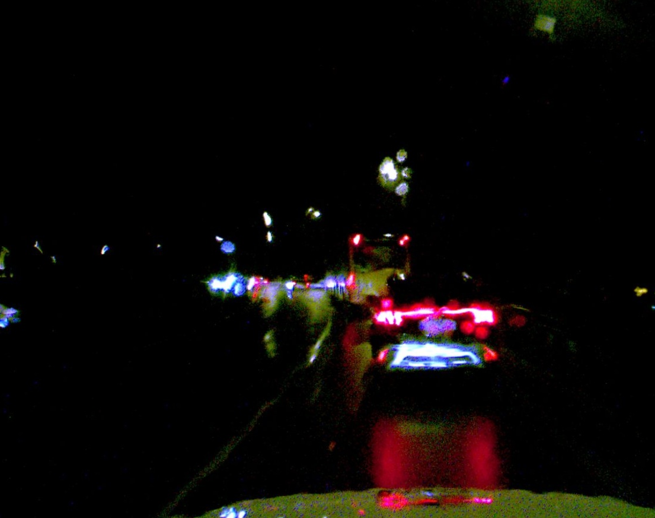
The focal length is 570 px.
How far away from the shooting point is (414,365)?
6.86 m

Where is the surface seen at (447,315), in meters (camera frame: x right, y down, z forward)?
(1.47, 0.69, 6.90)

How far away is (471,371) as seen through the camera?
6802 mm

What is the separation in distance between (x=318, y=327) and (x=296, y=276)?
41519mm

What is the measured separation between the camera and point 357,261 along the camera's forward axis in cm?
2210

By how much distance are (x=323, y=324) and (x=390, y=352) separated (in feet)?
37.0

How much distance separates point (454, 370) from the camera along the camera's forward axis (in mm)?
6760

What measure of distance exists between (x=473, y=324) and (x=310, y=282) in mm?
52394

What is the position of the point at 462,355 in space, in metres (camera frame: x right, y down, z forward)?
(1.64, 1.15, 6.80)

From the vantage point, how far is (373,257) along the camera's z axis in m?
22.1

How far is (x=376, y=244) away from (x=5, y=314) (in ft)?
39.7

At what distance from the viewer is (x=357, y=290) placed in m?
22.1

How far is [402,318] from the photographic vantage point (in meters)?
6.93

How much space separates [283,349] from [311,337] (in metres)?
2.36

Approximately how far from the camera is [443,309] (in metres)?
6.93

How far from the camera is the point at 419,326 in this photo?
690cm

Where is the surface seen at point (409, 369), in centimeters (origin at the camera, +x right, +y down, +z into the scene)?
(100, 132, 686)
